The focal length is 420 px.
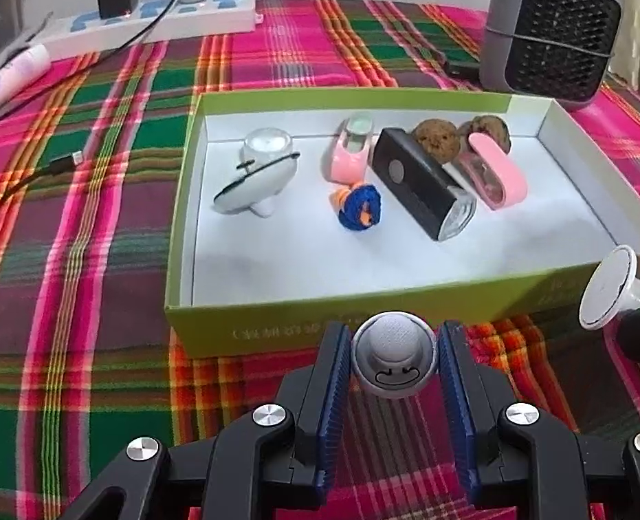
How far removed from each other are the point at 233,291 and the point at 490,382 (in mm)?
124

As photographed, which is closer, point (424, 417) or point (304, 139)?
point (424, 417)

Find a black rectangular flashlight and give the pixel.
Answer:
[425, 190]

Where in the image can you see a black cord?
(229, 188)

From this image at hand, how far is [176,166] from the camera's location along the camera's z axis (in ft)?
0.781

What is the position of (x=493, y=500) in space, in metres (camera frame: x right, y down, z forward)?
(0.030, 0.046, 0.065)

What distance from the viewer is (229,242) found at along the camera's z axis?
0.662ft

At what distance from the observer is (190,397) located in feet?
0.507

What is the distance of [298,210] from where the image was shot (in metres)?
0.218

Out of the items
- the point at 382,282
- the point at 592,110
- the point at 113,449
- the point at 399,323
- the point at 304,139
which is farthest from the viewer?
the point at 592,110

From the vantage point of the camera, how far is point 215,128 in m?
0.242

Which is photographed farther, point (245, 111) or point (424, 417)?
point (245, 111)

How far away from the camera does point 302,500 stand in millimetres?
71

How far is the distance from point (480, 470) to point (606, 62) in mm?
348

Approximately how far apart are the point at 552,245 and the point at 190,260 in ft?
0.612

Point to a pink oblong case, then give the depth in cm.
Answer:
(497, 170), 21.3 cm

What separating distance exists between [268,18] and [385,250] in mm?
340

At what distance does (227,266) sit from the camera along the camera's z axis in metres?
0.193

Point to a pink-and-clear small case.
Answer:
[352, 146]

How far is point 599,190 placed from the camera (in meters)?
0.220

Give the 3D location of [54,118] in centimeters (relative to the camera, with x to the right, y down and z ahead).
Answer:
(-21.5, -10.3, 27.3)
